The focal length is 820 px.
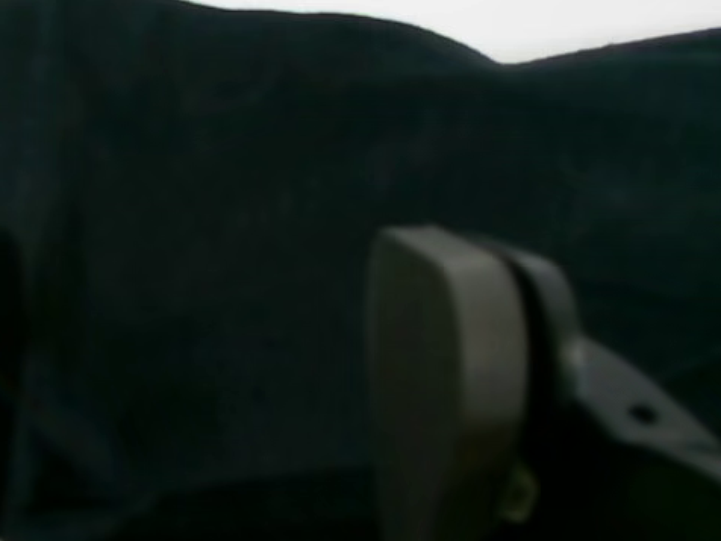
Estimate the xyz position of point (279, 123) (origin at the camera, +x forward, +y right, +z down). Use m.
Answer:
(0.173, -0.018, -0.030)

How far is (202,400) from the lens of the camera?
0.16 m

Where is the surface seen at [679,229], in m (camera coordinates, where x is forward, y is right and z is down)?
(0.183, 0.064, -0.008)

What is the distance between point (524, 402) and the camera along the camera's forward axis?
85 millimetres

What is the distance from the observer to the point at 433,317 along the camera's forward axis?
89mm

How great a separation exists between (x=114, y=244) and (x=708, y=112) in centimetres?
12.7

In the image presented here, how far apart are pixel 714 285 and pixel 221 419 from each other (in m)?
0.10

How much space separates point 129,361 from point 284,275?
0.118ft

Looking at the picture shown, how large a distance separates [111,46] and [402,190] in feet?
0.22

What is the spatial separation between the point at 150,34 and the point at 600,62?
3.72 inches

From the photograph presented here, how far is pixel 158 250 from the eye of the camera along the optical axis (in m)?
0.17

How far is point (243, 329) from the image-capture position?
166 millimetres

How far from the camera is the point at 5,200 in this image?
158mm

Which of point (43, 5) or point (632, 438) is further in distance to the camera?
point (43, 5)

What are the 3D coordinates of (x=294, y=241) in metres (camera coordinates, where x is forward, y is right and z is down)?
(0.169, -0.014, -0.006)

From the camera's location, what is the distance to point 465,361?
83 millimetres

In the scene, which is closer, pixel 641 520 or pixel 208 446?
pixel 641 520

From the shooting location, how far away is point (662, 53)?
19.0 cm

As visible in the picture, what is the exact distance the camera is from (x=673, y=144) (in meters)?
0.19

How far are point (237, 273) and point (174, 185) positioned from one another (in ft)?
0.07

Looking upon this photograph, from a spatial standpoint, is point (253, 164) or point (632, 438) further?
point (253, 164)
